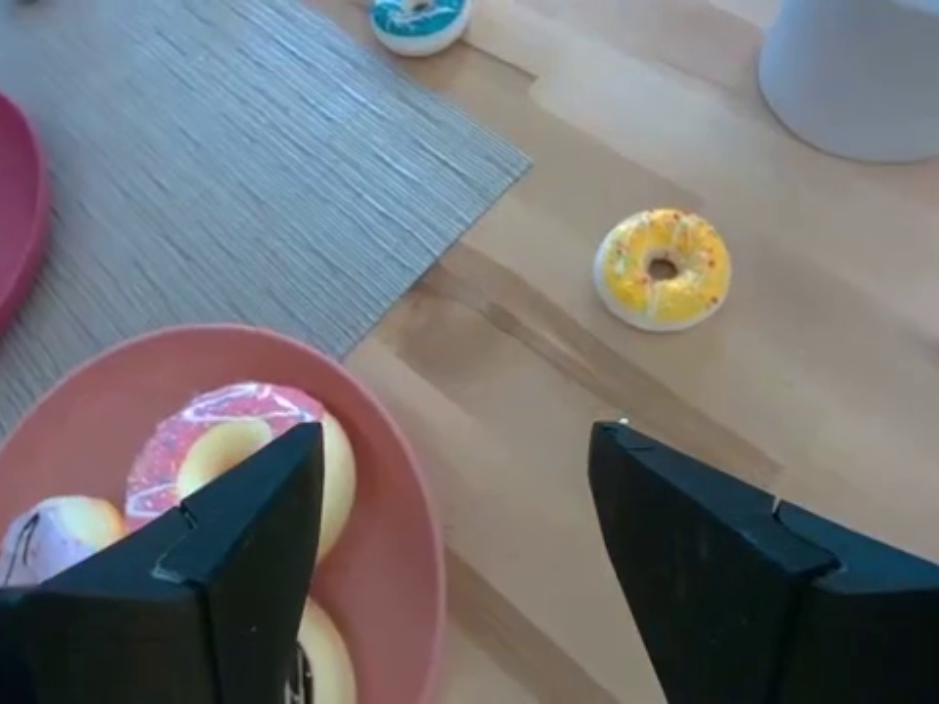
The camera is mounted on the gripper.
Left or right of the claw is the lighter pink plate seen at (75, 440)? Tell me briefly. From what I can see, left.
For the TCP to reach the yellow donut seen at (662, 235), what translation is needed in the TCP frame in centimetres? Reply in plain English. 8.5 centimetres right, 1.2 centimetres up and 14.8 centimetres forward from the fingertips.
With 30 centimetres more along my pointing direction, would I still be short of the lighter pink plate? Yes or no? no
